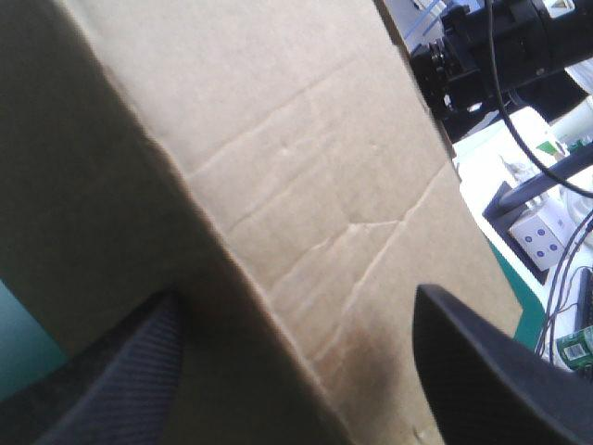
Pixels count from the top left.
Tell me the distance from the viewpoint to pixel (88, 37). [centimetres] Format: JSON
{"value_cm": 9.6}

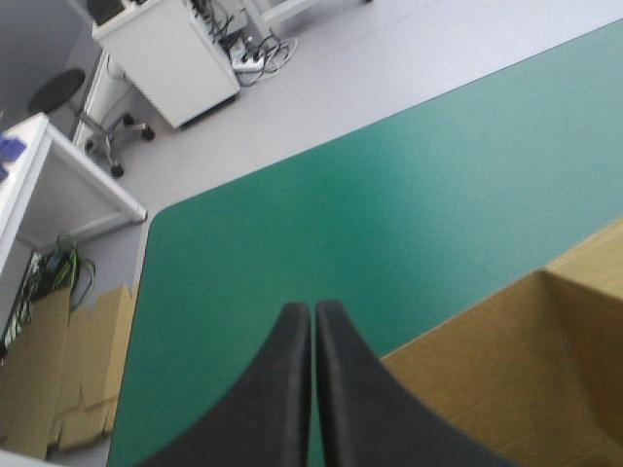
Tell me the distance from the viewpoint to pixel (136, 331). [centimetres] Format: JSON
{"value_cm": 52.4}

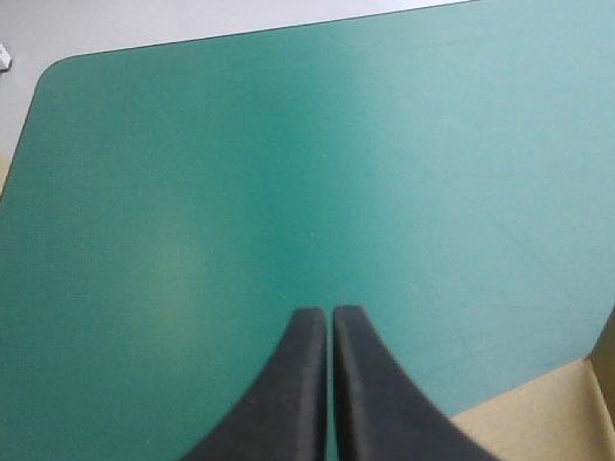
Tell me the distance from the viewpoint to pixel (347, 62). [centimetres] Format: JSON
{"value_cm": 45.3}

